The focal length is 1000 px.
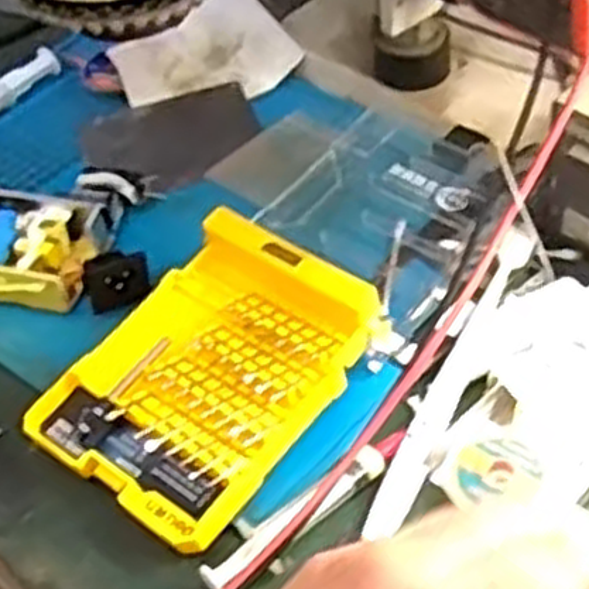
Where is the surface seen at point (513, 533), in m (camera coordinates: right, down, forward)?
(0.058, 0.063, 0.256)

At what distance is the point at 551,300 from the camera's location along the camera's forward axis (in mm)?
461

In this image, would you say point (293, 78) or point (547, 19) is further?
point (293, 78)

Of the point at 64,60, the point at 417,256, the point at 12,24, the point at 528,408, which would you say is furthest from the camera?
the point at 12,24

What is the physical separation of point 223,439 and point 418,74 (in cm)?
25.5

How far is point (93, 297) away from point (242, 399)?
11.1cm

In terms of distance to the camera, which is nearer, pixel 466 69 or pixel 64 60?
pixel 466 69

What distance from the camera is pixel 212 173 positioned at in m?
0.57

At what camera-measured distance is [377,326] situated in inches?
17.29

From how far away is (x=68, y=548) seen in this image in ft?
1.36

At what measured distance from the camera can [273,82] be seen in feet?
2.03

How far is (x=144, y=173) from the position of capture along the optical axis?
0.56 metres

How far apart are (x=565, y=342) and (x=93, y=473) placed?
0.708ft

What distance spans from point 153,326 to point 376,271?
11.3 cm

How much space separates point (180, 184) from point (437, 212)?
144mm

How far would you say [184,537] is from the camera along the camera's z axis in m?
0.39

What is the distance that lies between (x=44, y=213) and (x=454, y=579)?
1.126 ft

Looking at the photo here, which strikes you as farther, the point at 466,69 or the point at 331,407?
the point at 466,69

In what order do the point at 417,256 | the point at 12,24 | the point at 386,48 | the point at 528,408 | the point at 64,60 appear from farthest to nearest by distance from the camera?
the point at 12,24
the point at 64,60
the point at 386,48
the point at 417,256
the point at 528,408

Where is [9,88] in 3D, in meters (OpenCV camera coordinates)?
(-0.169, -0.121, 0.632)

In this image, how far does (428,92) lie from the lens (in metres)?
0.57

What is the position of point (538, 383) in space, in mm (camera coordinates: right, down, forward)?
(107, 39, 428)

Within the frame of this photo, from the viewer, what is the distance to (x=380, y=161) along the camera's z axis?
1.760ft
